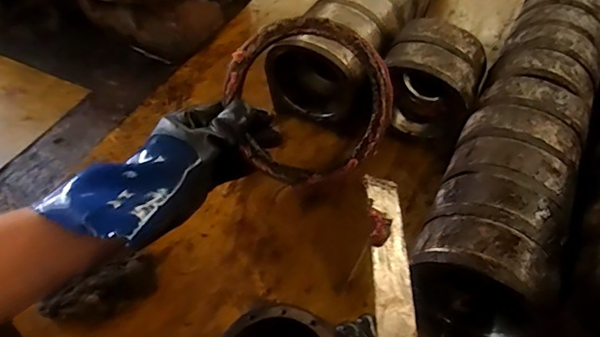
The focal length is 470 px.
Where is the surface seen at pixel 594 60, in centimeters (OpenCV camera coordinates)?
(62.5, -23.0, 93.9)

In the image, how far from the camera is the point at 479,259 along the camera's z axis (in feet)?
2.181

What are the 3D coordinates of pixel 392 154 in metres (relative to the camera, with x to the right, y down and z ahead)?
(0.221, -0.033, 1.095)

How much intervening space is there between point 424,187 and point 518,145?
27.7 centimetres

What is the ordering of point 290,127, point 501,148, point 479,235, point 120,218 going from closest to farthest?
point 120,218
point 479,235
point 501,148
point 290,127

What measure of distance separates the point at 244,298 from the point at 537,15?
89.6cm

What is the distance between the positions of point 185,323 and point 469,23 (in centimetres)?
114.0

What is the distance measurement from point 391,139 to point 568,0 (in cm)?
52.3

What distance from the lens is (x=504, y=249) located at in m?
0.669

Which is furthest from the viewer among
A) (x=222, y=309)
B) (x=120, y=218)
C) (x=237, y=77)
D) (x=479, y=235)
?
(x=222, y=309)

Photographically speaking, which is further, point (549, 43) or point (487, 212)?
point (549, 43)

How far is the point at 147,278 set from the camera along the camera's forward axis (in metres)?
0.915

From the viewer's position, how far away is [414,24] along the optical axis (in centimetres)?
102.2

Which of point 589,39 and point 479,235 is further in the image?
point 589,39

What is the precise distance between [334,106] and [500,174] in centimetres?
43.6

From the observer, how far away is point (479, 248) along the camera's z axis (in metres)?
0.674

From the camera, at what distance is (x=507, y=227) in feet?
2.261

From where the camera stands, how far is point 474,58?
97.4cm

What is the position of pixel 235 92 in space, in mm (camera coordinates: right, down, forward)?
(-62, -74, 453)

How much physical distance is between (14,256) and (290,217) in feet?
2.202

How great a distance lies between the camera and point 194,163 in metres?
0.415

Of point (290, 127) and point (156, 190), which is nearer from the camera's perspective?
point (156, 190)

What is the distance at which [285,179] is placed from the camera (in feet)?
1.521
